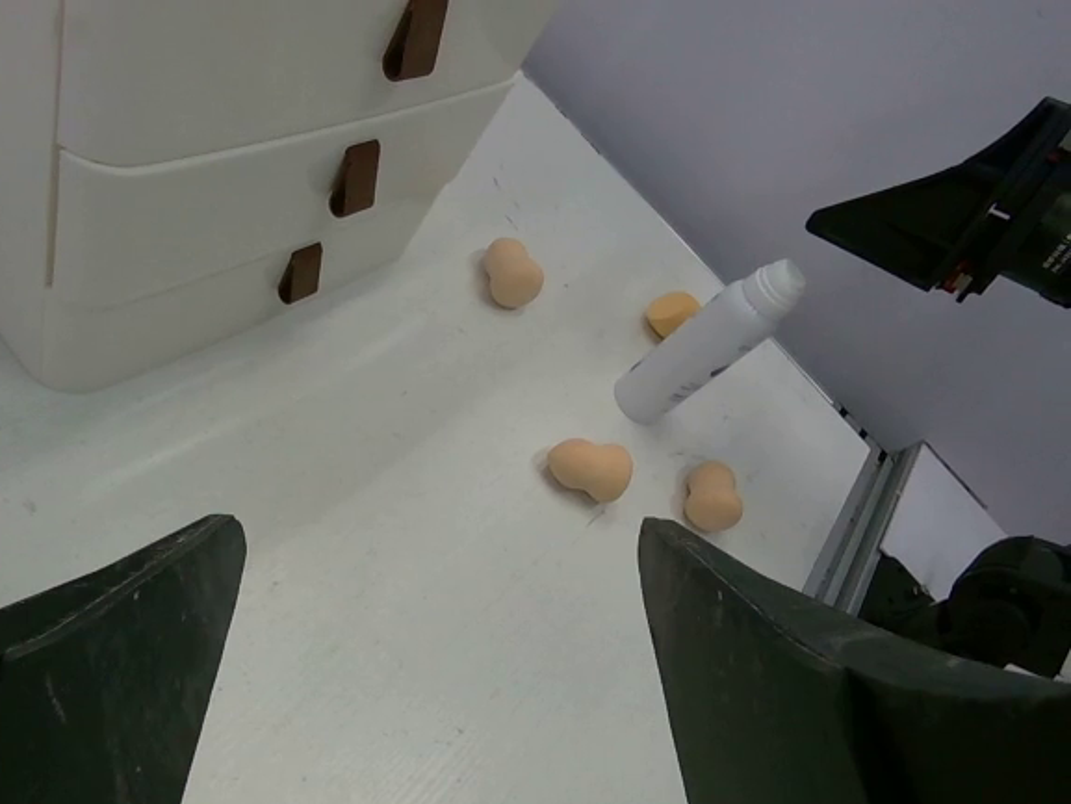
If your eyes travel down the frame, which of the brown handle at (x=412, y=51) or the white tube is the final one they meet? the white tube
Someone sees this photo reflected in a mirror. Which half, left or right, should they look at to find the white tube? left
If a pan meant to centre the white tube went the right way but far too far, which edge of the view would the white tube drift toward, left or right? left
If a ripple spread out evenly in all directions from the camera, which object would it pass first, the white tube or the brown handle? the brown handle
